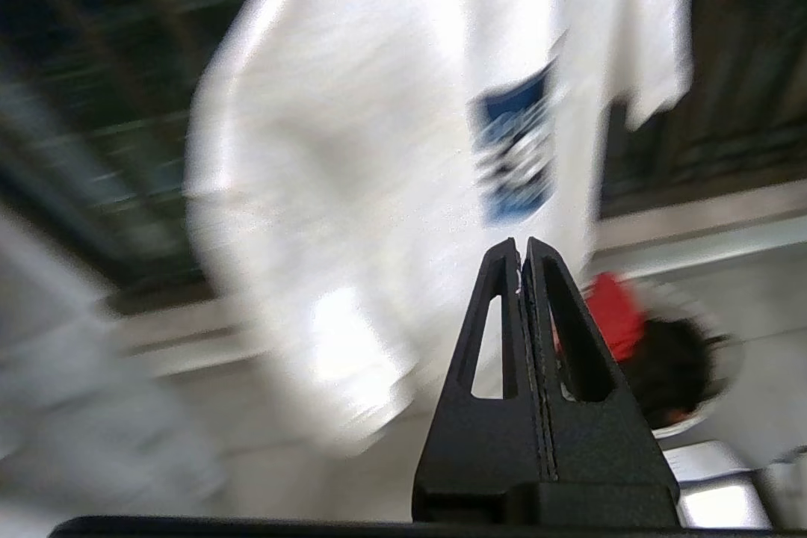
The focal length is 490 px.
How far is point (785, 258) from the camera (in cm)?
151.0
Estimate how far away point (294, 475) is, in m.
1.29
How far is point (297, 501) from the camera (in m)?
1.26
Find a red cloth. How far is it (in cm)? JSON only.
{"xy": [614, 308], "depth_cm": 109.4}
